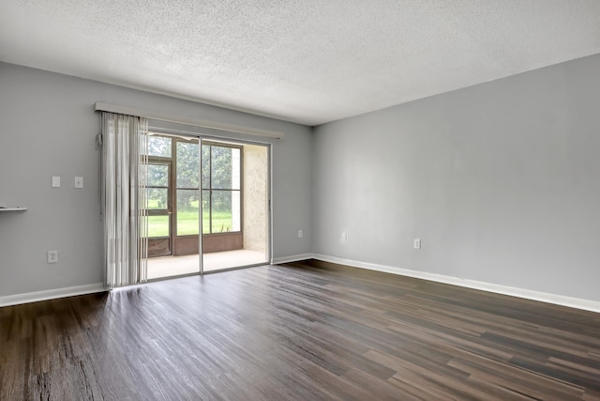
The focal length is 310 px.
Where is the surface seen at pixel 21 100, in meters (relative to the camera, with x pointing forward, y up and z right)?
(3.32, 1.05, -2.94)

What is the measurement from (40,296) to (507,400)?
4.26 metres

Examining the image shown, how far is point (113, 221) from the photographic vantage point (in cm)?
376

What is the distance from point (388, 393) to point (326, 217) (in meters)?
4.12

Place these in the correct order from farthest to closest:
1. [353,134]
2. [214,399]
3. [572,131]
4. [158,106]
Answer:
1. [353,134]
2. [158,106]
3. [572,131]
4. [214,399]

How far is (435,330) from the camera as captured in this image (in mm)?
2611

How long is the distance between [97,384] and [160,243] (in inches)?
130

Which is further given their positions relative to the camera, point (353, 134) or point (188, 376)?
point (353, 134)

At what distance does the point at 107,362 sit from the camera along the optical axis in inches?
82.1

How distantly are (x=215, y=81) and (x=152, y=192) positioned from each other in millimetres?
1868

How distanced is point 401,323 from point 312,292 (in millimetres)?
1211

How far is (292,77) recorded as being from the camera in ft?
11.9

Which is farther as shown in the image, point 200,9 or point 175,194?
point 175,194

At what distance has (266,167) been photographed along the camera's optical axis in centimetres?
549

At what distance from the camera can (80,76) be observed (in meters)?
3.62

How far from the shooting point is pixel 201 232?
4609mm

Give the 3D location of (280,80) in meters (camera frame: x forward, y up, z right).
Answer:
(3.73, 1.42, -0.23)

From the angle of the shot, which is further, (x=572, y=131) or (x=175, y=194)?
(x=175, y=194)

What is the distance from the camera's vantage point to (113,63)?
3.25m

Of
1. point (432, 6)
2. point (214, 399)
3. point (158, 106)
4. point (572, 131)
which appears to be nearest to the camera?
point (214, 399)

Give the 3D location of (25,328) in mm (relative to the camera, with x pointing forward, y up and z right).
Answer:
(2646, -1072, -2305)

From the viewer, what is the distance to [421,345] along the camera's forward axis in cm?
234

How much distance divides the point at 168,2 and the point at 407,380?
2947 mm
